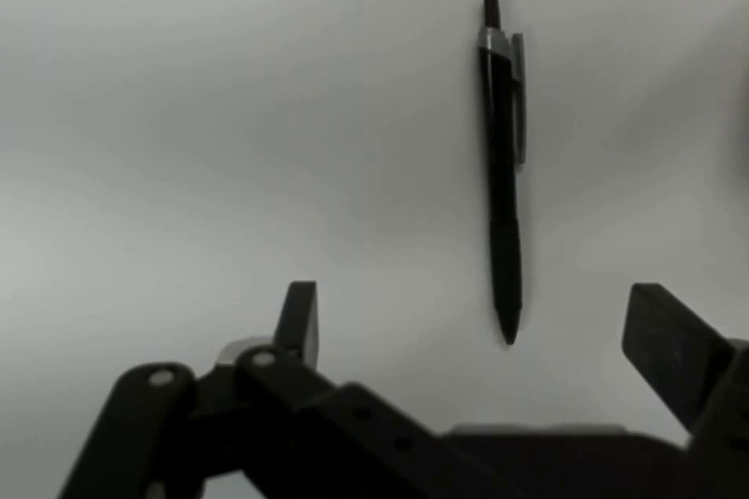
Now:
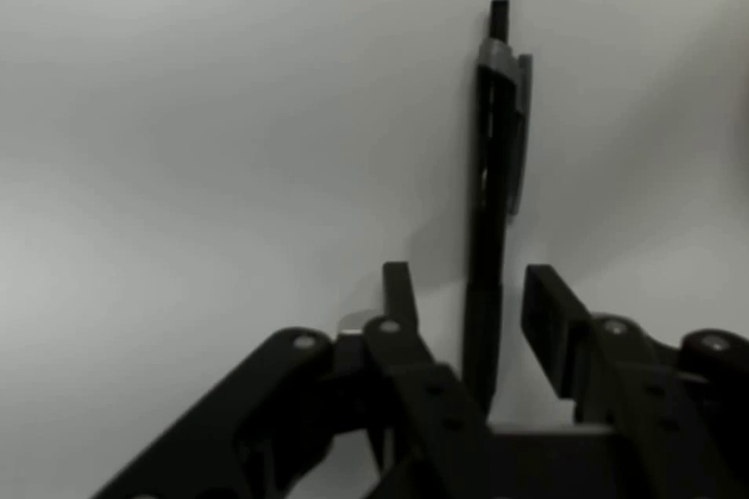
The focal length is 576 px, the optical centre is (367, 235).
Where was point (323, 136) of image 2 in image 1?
[372, 104]
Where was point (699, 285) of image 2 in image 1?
[685, 254]
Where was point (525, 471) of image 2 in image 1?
on the gripper
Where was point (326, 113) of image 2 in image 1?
[376, 85]
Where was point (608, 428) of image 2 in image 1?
on the gripper
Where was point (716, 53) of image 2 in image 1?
[714, 56]
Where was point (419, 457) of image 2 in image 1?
on the gripper
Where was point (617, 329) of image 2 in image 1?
on the gripper
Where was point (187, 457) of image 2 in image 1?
on the gripper
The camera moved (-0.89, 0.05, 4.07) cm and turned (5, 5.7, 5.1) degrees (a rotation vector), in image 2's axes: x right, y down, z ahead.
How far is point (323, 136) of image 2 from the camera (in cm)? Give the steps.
In image 1: (372, 104)
Lens distortion: small
With the camera's turn undone = (372, 104) rotated by (-5, -5.7, -5.1) degrees = (306, 158)
Shift in y = 158 - 136 = 22 px
Pixels from centre = 158 - 235 = -77 px
Depth = (focal length * move down - pixels from centre * move ahead) / shift = (576 * 0.05 - (-77) * 4.07) / 22 = (28.8 - (-313.39)) / 22 = 342.19 / 22 = 15.6 cm
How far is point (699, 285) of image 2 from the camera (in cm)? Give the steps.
In image 1: (685, 254)
Lens distortion: small
With the camera's turn undone = (685, 254) rotated by (-5, -5.7, -5.1) degrees = (618, 278)
Shift in x = 618 - 699 = -81 px
Pixels from centre = 618 - 367 = 251 px
Depth = (focal length * move right - pixels from centre * move ahead) / shift = (576 * (-0.89) - 251 * 4.07) / (-81) = (-512.64 - 1021.57) / (-81) = -1534.21 / (-81) = 18.9 cm
